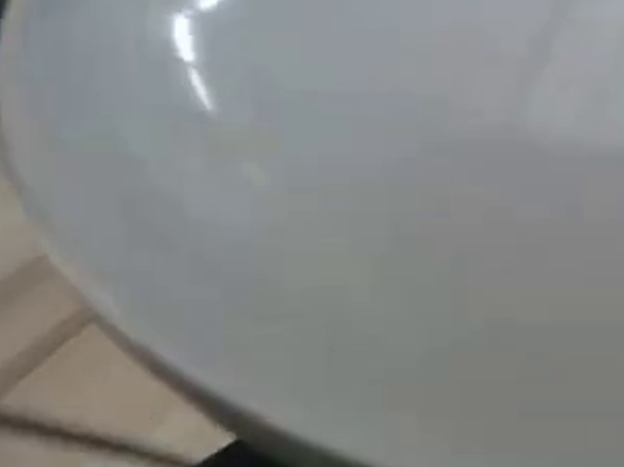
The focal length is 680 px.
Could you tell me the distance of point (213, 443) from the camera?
30.8 cm

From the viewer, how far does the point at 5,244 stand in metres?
0.404

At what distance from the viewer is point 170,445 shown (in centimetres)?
30.8

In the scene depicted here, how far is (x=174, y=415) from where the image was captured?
1.049 ft
